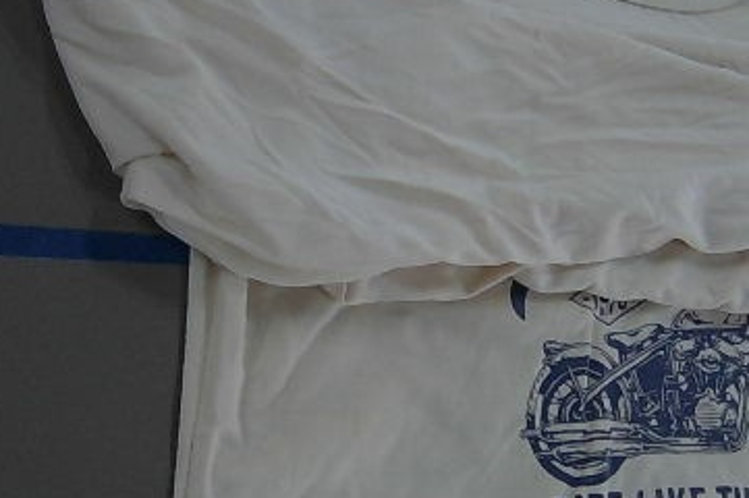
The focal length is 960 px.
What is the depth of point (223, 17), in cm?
34.2
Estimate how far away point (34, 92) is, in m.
0.315
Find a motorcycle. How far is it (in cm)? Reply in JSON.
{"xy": [667, 391], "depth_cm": 39.6}
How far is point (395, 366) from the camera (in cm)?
34.8
